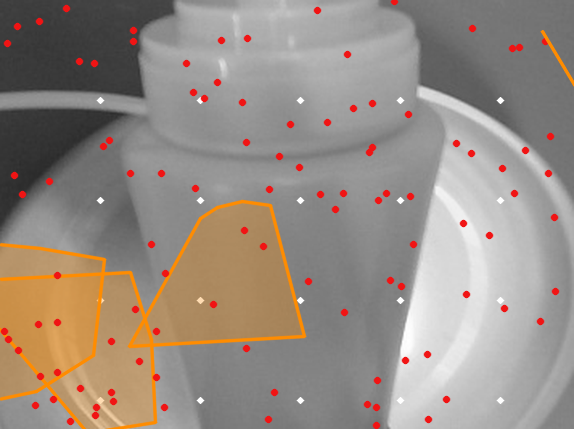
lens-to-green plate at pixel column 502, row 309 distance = 23.2 cm
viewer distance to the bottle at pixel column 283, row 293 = 7.7 cm
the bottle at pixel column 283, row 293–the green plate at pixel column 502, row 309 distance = 17.9 cm
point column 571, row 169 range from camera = 21.7 cm
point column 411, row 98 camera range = 9.6 cm
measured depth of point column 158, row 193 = 7.8 cm
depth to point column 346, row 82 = 7.4 cm
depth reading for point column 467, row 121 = 17.4 cm
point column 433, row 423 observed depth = 25.4 cm
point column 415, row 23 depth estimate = 18.2 cm
